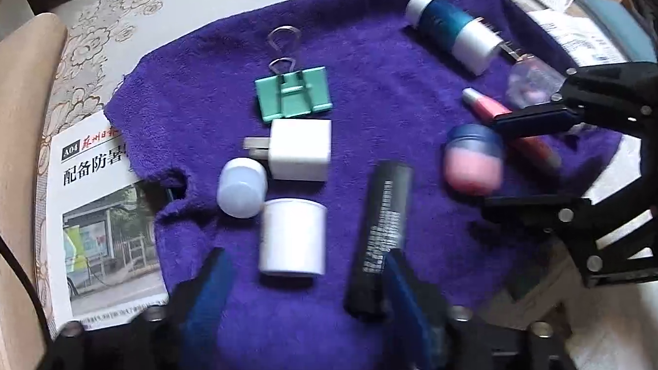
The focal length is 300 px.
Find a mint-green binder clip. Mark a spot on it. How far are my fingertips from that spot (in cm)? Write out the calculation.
Where the fingertips would meet: at (306, 256), depth ~ 13.1 cm
Mint-green binder clip: at (293, 93), depth ~ 17.3 cm
Forward = object depth - fingertip depth = 17.3 - 13.1 = 4.2 cm
Right of the fingertips ~ -0.7 cm
Down from the fingertips ~ -8.4 cm
Straight-line distance = sqrt(forward**2 + right**2 + down**2) = sqrt(4.2**2 + (-0.7)**2 + (-8.4)**2) = 9.4 cm
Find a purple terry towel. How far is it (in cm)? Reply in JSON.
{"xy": [296, 366], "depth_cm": 10.1}
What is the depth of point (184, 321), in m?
0.071
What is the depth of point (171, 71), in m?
0.169
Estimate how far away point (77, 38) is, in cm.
25.0
